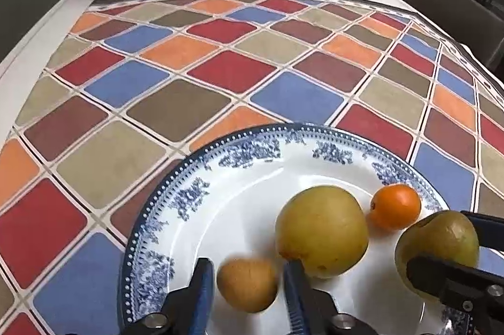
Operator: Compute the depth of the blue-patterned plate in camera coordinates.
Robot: 172 mm.
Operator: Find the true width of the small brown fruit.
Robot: 25 mm.
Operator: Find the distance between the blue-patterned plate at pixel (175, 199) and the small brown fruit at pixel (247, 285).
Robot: 84 mm.
